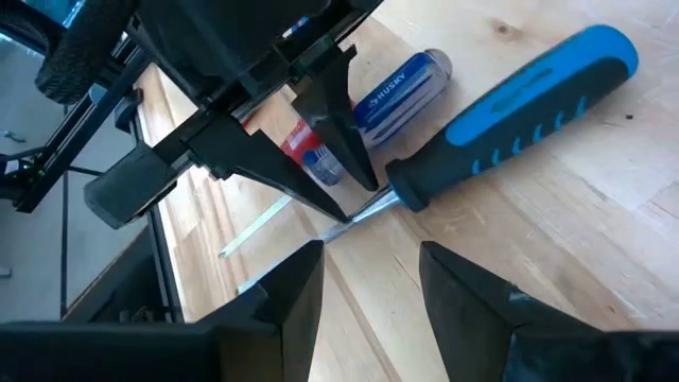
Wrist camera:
[request] Report the distance the black-and-blue handle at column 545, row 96 lies ahead of the fingertips along the gripper's heading. Use centimeters. Number only.
[reply] 5.9
[request] Do the fingers need to come up or go down in the wrist cam's view to aim at the black-and-blue handle?
[reply] up
[request] Side of the black-and-blue handle with respect to the end effector: left or right?
[reply] right
